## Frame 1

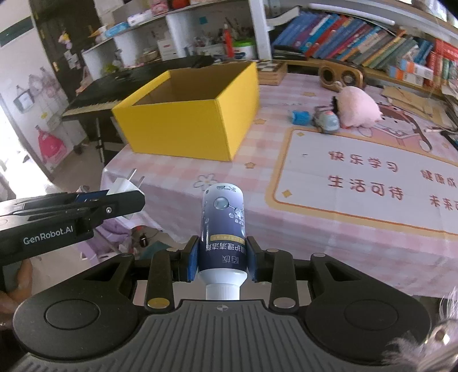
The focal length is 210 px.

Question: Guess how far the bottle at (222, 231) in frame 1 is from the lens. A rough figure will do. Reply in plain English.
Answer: Around 128 mm.

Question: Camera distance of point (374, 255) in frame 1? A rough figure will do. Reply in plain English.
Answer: 231 mm.

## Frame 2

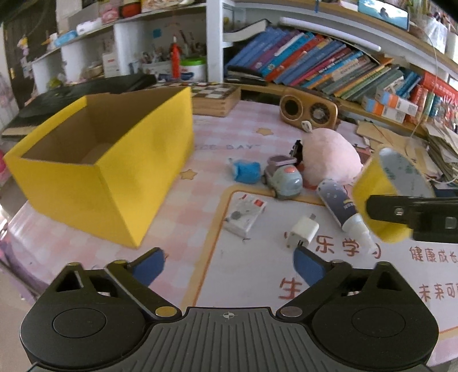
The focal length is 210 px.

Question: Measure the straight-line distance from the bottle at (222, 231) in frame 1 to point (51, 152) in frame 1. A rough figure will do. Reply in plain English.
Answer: Roughly 2607 mm.

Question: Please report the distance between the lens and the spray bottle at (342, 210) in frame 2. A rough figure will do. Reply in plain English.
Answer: About 240 mm.

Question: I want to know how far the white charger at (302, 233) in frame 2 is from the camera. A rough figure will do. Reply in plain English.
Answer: 217 mm or so.

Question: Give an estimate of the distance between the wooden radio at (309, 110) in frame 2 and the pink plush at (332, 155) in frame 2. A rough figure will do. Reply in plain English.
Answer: Roughly 198 mm in a straight line.

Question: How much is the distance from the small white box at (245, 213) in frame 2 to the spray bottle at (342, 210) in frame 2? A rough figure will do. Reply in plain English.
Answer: Roughly 123 mm.

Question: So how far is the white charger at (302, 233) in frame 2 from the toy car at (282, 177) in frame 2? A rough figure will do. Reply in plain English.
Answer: Around 84 mm, point to point.

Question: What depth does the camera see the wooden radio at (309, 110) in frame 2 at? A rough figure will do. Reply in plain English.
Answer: It's about 405 mm away.

